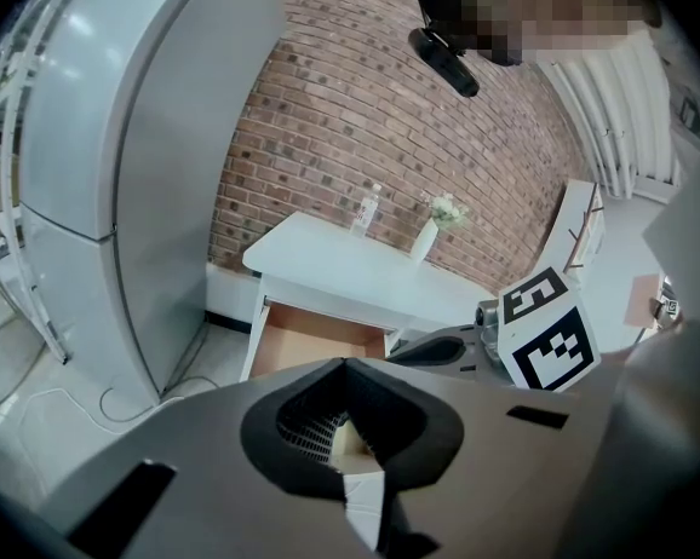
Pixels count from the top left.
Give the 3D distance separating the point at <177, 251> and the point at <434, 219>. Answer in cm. 95.1 centimetres
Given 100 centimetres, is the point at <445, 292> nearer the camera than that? yes
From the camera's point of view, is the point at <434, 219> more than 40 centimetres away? yes
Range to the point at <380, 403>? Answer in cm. 7.4 centimetres
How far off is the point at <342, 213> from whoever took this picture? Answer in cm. 77.5 centimetres
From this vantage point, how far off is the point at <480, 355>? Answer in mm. 141 millimetres
